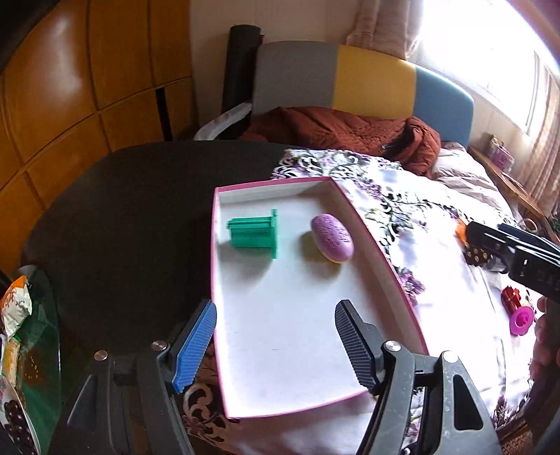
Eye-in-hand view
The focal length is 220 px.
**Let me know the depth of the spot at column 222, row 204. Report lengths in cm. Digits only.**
32.1

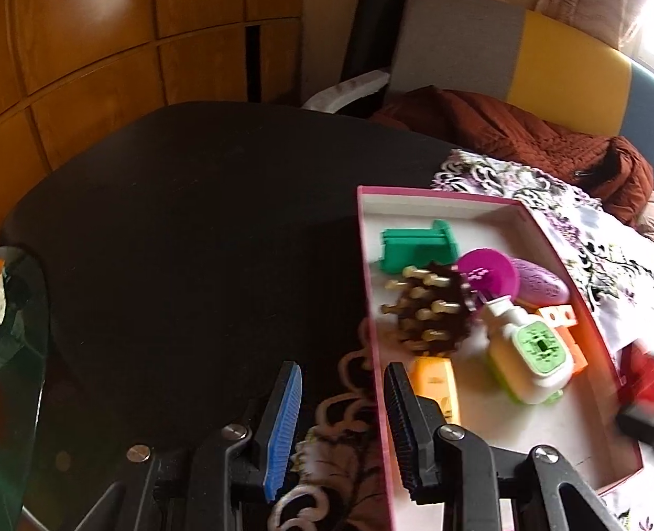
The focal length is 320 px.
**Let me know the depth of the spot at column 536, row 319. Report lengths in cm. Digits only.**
18.2

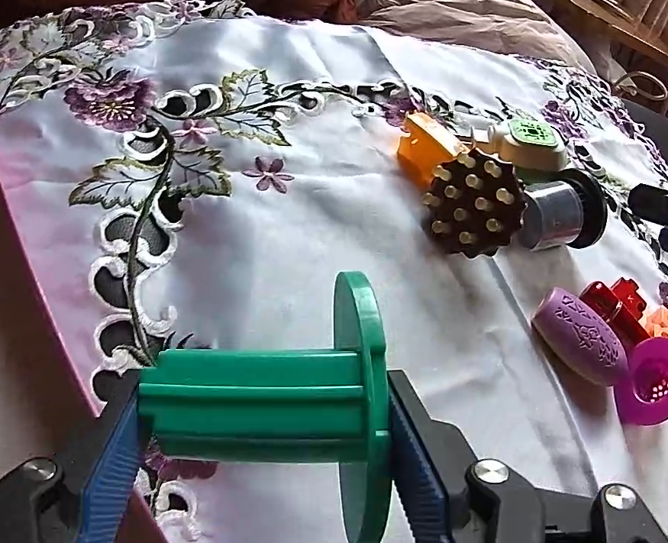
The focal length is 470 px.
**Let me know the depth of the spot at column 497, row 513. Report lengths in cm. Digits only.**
6.7

